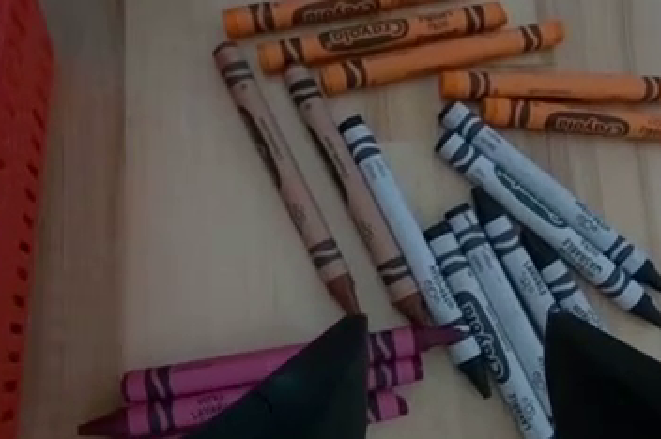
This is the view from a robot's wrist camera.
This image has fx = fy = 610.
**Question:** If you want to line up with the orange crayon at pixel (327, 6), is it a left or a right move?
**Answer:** Left, I think.

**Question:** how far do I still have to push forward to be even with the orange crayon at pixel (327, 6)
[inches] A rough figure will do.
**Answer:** Around 4 in to go.

